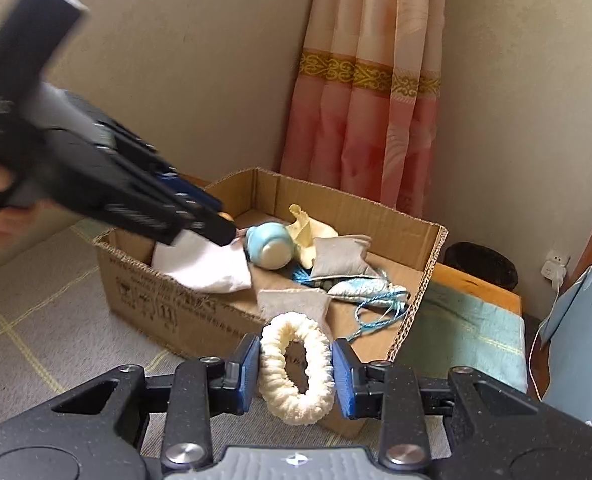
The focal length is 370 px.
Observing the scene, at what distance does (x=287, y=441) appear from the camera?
9.46 inches

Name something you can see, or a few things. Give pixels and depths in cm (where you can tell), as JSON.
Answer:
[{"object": "cream fluffy ring", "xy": [297, 367]}, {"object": "blue ball-shaped toy", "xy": [269, 249], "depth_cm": 36.4}, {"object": "white cloth", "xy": [204, 266], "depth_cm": 36.3}, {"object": "grey checked cloth", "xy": [8, 341], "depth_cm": 26.6}, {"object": "box", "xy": [189, 311], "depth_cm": 25.8}]

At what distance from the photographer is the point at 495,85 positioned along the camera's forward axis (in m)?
0.97

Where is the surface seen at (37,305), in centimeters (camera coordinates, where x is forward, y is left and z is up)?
(31.4, 26.6, -6.4)

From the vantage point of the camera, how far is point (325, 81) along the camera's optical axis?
82.3 cm

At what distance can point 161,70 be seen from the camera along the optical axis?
1.670 ft

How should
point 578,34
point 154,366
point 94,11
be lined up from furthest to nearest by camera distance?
1. point 578,34
2. point 94,11
3. point 154,366

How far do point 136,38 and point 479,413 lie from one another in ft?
1.84

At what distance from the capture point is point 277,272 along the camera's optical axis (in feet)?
1.25

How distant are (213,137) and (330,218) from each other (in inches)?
13.83

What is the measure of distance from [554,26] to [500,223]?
2.282 feet

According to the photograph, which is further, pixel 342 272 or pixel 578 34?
pixel 578 34

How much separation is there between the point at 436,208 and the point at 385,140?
47.3 centimetres

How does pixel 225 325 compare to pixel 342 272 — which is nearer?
pixel 225 325

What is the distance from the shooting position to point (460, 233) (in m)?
1.21

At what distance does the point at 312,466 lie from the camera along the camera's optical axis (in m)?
0.05

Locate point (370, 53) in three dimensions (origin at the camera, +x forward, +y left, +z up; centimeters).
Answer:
(75.6, -16.6, 42.1)

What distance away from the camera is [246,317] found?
231 mm
